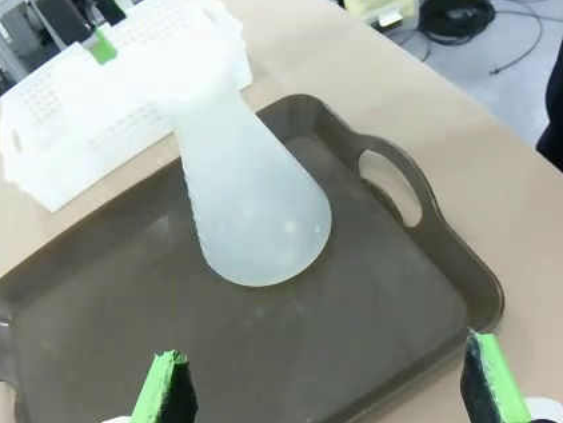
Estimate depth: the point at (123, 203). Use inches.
17.2 inches
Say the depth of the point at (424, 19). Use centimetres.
194.7 centimetres
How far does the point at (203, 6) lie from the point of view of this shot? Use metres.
0.553 metres
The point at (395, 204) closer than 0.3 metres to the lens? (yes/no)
No
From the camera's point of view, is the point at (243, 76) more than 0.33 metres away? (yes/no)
Yes
